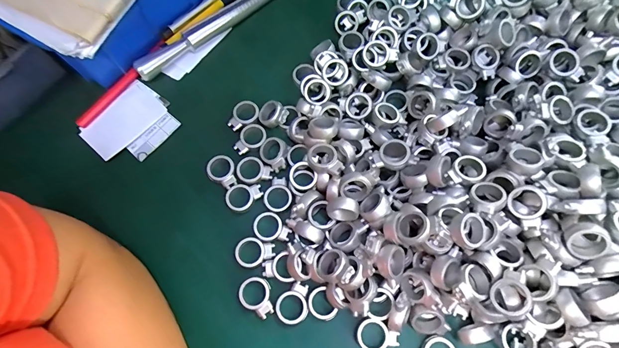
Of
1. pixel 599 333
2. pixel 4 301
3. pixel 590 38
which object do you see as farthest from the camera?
pixel 590 38

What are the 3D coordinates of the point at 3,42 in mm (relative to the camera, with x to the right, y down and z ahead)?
(-324, -139, 361)

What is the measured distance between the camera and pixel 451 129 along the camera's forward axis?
314 millimetres

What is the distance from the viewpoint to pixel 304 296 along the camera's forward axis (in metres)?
0.287

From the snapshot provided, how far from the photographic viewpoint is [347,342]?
283mm

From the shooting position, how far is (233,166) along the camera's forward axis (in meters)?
0.326

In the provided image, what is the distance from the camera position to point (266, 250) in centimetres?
30.1

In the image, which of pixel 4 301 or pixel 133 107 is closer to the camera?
pixel 4 301

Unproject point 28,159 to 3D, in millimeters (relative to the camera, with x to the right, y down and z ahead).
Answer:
(-300, -16, 363)

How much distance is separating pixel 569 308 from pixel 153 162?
0.374m

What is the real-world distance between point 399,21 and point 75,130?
35.5 centimetres

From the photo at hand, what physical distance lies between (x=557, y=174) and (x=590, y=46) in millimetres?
135

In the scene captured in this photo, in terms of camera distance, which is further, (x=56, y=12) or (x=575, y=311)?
(x=56, y=12)

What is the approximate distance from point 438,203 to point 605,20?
0.243m

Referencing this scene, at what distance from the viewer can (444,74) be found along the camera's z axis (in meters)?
0.346

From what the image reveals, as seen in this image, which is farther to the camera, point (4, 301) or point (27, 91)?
point (27, 91)

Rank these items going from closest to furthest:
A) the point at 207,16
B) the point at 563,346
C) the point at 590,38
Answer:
the point at 563,346 < the point at 590,38 < the point at 207,16

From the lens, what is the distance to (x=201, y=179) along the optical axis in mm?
327

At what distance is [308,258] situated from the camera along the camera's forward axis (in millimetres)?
283

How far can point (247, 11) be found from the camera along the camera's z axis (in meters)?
0.391

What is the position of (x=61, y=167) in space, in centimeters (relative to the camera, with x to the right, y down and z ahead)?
(-27.1, -0.7, 37.2)

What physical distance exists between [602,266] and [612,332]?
43 millimetres

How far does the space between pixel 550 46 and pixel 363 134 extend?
0.645ft
